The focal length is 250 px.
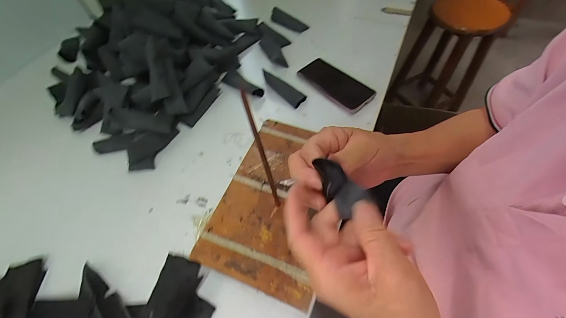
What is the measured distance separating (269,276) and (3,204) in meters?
0.533

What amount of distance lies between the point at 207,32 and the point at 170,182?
33.5cm

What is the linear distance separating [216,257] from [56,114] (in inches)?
18.65

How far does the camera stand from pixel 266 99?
0.520m

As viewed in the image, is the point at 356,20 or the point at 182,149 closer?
the point at 182,149

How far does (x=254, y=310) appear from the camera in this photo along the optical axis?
0.326 meters

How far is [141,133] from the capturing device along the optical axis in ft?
1.421

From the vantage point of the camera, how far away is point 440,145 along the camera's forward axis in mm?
296

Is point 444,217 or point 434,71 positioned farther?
point 434,71

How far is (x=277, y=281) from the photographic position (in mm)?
333

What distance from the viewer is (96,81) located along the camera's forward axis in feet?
1.762

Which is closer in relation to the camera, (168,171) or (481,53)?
(168,171)

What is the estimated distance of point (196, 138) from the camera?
48.5 cm

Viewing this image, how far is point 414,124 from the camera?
0.939 m

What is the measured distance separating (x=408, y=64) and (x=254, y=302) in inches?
52.25

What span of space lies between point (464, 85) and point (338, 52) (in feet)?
3.299

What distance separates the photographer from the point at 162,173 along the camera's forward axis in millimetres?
446

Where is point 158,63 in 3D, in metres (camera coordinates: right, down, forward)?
(-0.227, -0.174, 0.461)

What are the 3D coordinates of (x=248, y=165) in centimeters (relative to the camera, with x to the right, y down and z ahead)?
(-5.9, 1.1, 42.8)

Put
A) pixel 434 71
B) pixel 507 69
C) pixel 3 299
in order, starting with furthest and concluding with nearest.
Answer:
1. pixel 507 69
2. pixel 434 71
3. pixel 3 299

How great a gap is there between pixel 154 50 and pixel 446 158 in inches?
19.33

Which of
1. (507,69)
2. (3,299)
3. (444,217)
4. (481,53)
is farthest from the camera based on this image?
(507,69)

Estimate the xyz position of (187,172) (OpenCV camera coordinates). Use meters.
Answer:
(-0.171, 0.023, 0.453)
